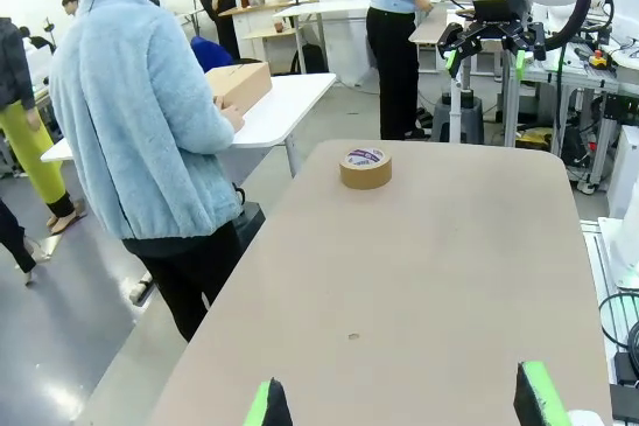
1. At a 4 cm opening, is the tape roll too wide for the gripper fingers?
yes
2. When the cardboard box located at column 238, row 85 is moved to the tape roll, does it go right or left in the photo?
right
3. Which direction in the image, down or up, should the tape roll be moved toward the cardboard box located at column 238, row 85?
up
